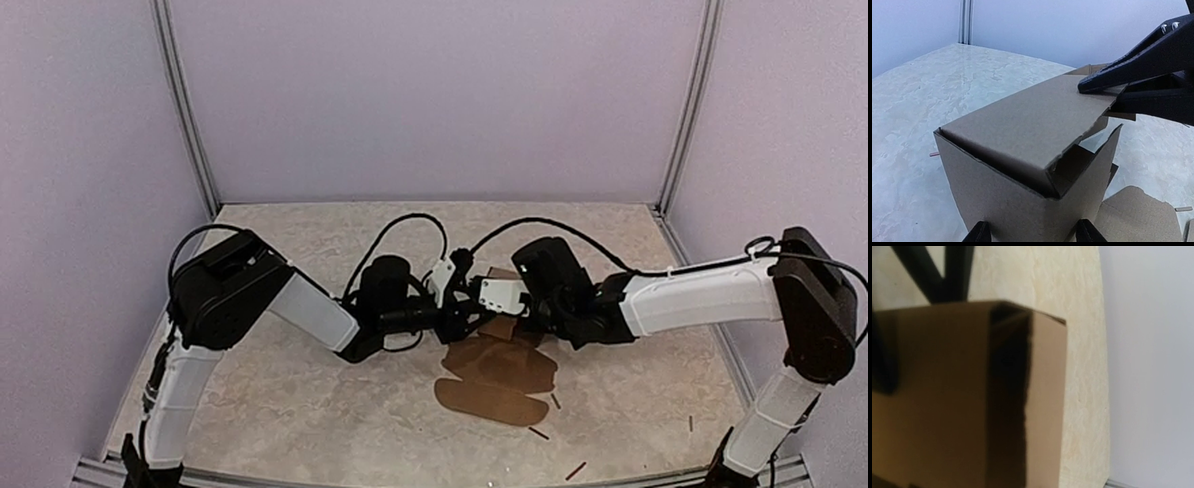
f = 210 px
* **jaw tip to the paper box at (1018, 133) distance (inches):** 2.1
